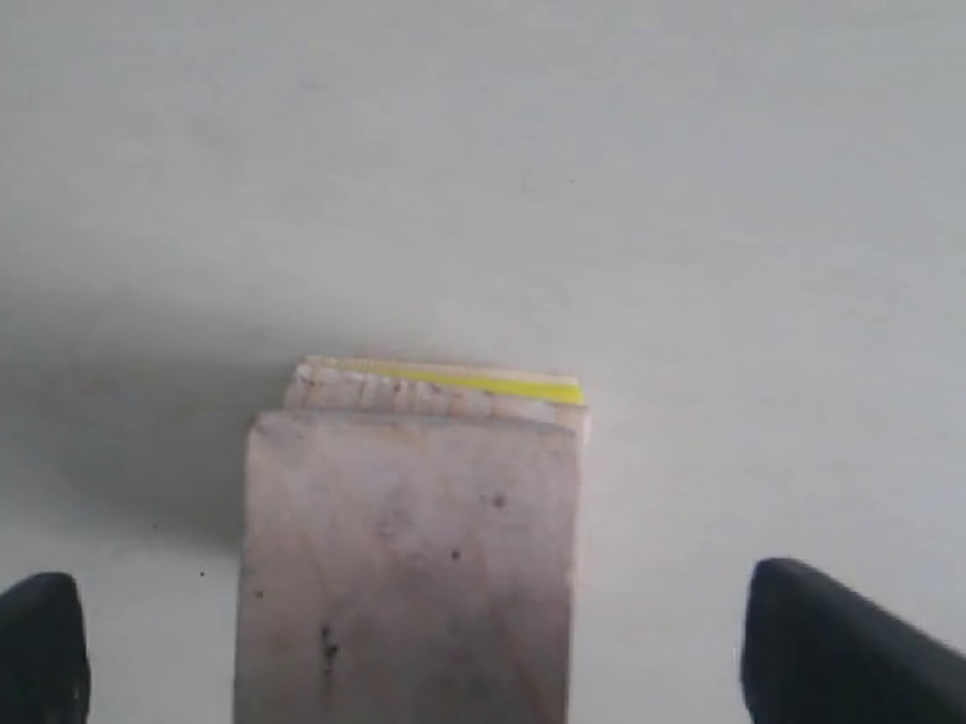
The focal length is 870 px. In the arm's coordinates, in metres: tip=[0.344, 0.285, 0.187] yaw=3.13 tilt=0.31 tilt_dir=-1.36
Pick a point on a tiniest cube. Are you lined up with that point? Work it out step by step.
Tiniest cube: pixel (404, 589)
Where the gripper would land: (415, 632)
Gap right in the image ≈ 0.000 m
Gap up in the image ≈ 0.011 m
Image right, in the arm's axes = (cos(yaw), sin(yaw)) = (cos(3.13), sin(3.13)) = (-1.000, 0.012)
Image up, in the arm's axes = (-sin(yaw), cos(yaw)) = (-0.012, -1.000)
Move = gap right × image right + gap up × image up = 0.000 × (-1.000, 0.012) + 0.011 × (-0.012, -1.000) = (0.000, -0.011) m
New position = tip + move = (0.344, 0.285) + (0.000, -0.011) = (0.344, 0.274) m
Length of the move = √(0.000² + (-0.011)²) = 0.011 m
Lined up (within 0.02 m)? 0.011 < 0.02, so yes
